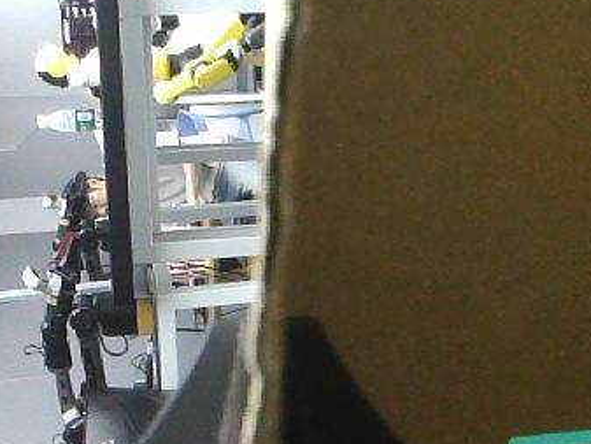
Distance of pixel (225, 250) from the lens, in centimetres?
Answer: 228.2
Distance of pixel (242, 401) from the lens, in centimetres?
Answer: 9.5
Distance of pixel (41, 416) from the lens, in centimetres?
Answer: 409.8
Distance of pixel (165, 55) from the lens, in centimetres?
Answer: 353.3
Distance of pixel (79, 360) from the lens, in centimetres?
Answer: 225.5
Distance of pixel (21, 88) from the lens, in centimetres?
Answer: 535.6
